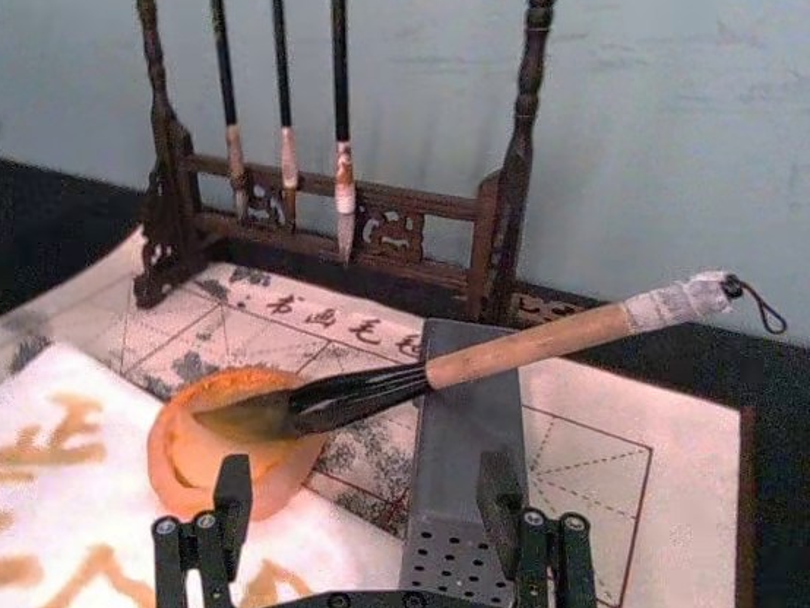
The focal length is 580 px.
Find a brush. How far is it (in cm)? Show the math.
Location: (323, 405)
Edges: (218, 433), (739, 290)
Apparent size = √((739 - 218)² + (433 - 290)²) = 540 px
Actual size ≈ 23.7 cm
Depth = focal length · actual size / apparent size = 580 · 23.7 / 540 = 25.5 cm
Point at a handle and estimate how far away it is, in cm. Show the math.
Location: (698, 297)
Edges: (428, 370), (724, 289)
Apparent size = √((724 - 428)² + (370 - 289)²) = 307 px
Actual size ≈ 11.0 cm
Depth = focal length · actual size / apparent size = 580 · 11.0 / 307 = 20.8 cm
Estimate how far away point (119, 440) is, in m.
0.324
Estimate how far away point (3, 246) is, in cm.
55.8
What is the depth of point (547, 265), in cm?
45.0
